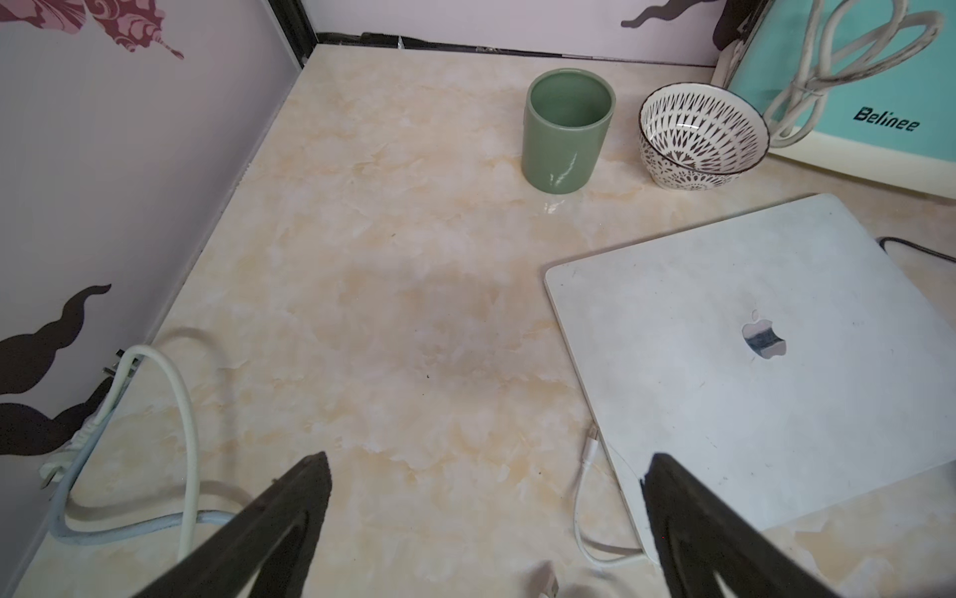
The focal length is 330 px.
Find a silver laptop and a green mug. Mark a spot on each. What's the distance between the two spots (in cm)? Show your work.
Silver laptop: pixel (762, 350), depth ≈ 26.5 cm
Green mug: pixel (569, 104), depth ≈ 33.7 cm
Difference in the image plane ≈ 25.6 cm
Depth difference = 33.7 - 26.5 = 7.2 cm
Straight-line distance = √(difference in the image plane² + depth difference²) = √(25.6² + 7.2²) = 26.6 cm
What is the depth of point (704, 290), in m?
0.288
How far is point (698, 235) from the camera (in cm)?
31.1
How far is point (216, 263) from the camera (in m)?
0.334
